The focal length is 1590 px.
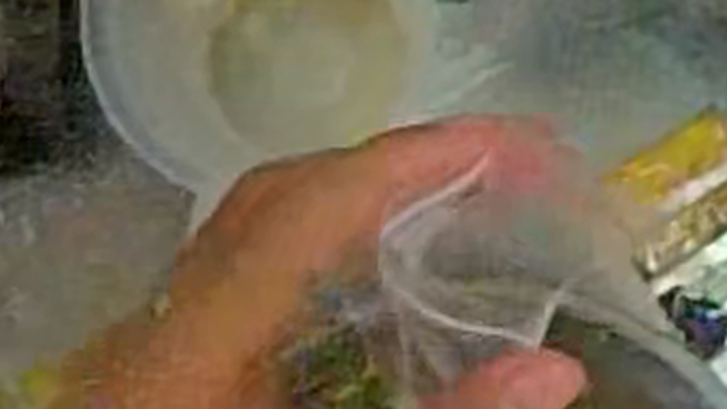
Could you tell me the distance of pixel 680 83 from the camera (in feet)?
1.824

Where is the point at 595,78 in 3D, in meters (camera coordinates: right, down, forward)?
(0.082, -0.045, 0.559)

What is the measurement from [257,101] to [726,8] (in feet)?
0.549

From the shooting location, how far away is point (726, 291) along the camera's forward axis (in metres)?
0.550

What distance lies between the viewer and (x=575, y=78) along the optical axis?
0.560m

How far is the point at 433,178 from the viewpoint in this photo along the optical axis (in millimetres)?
291

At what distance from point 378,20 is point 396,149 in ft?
0.912

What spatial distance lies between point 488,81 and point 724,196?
92 millimetres

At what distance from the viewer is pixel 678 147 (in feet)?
1.824

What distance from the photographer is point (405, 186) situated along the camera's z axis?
28.9 cm

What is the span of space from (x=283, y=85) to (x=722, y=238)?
163 mm

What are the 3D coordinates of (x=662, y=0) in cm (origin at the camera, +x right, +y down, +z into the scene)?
(10.5, -7.1, 55.4)

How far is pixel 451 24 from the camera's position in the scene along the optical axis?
560 mm

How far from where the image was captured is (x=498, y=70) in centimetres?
56.1

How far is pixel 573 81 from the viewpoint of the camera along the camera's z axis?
1.837 feet

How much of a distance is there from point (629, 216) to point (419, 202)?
0.906ft

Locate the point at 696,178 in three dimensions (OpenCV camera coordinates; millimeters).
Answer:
(117, -9, 555)
